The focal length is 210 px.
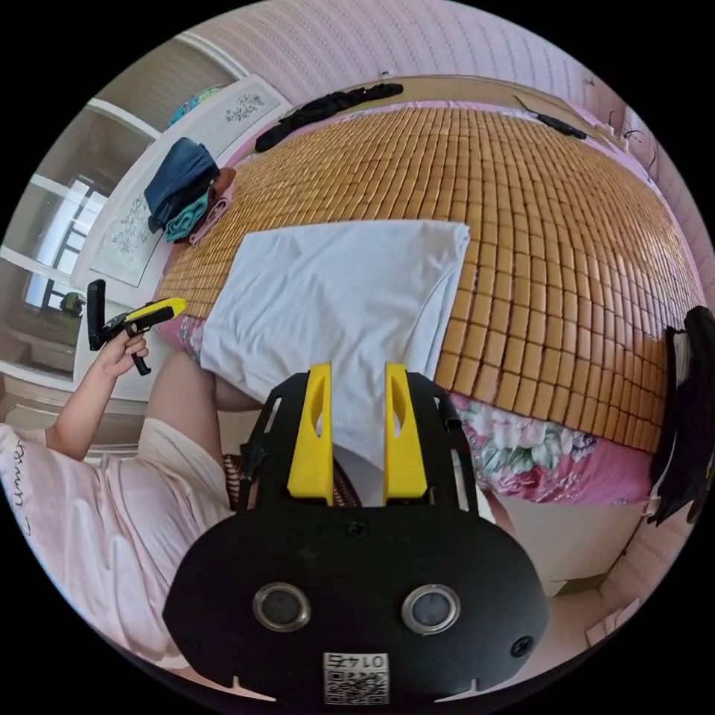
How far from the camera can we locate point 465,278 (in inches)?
8.76

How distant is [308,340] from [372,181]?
13.53 inches

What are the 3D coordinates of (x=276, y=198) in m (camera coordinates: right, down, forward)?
(-0.210, -0.436, 0.421)

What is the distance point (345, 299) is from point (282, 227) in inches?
10.81

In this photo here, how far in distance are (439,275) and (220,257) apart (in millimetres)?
559

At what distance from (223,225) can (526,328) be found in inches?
32.60

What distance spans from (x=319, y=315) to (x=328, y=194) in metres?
0.300

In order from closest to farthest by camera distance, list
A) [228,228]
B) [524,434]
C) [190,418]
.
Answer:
[524,434]
[190,418]
[228,228]

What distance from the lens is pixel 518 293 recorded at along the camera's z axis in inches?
7.72

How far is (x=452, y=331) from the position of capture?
221 millimetres

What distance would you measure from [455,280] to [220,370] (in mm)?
451

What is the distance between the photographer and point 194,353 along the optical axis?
45.0cm

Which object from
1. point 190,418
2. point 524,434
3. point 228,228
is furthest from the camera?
point 228,228

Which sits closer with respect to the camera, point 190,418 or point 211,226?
point 190,418

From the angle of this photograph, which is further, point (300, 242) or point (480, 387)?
point (300, 242)

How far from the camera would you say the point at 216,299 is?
1.356 feet

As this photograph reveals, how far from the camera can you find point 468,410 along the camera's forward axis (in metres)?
0.207

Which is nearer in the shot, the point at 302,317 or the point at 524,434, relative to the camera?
the point at 524,434

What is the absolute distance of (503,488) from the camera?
19.0 centimetres

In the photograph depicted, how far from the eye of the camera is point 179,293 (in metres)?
0.546

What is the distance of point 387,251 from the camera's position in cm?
24.9

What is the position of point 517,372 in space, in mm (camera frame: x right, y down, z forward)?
(175, 8, 188)

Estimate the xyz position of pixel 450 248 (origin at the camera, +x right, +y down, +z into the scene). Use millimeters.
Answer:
(109, -135, 205)
